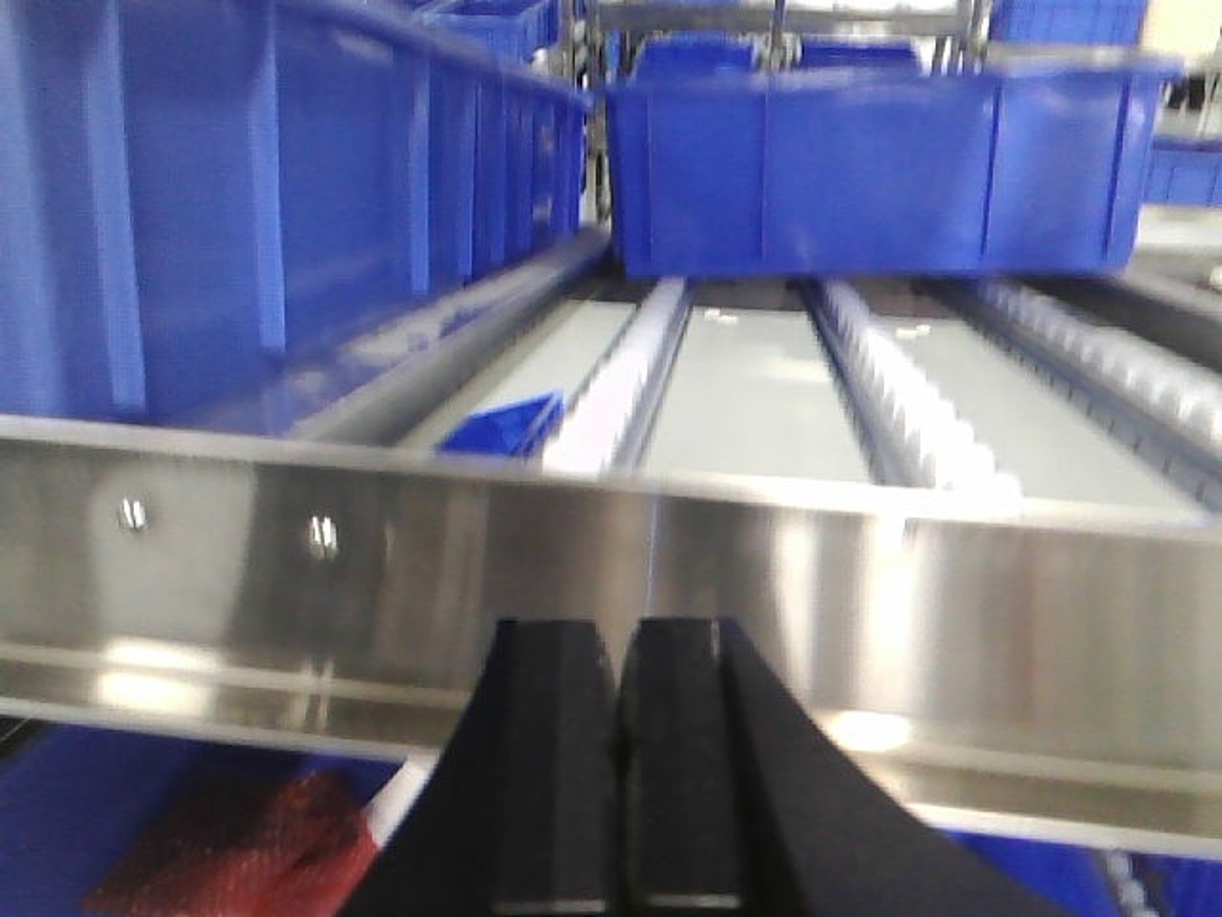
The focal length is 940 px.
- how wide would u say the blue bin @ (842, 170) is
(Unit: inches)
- It's about 6.3 inches across.
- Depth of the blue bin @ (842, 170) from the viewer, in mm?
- That's 781 millimeters.
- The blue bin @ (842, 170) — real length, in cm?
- I'd say 42.1 centimeters.
